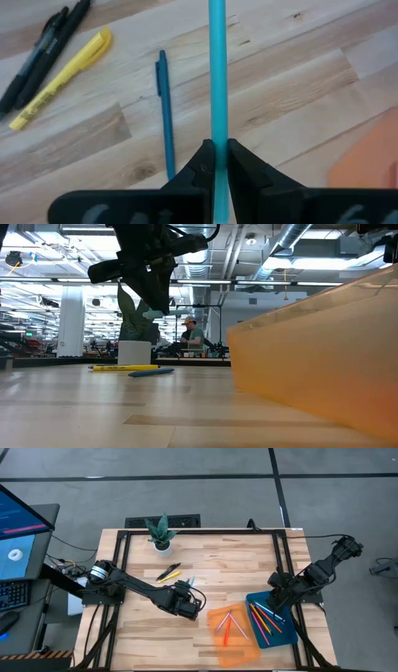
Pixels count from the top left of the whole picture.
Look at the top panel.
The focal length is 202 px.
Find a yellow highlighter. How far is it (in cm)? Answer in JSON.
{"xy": [62, 81], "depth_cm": 20.5}
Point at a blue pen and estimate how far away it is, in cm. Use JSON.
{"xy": [165, 112], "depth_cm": 21.0}
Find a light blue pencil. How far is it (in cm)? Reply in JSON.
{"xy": [216, 68], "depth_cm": 10.3}
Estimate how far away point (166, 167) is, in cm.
20.1
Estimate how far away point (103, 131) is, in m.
0.204
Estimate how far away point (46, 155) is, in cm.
19.7
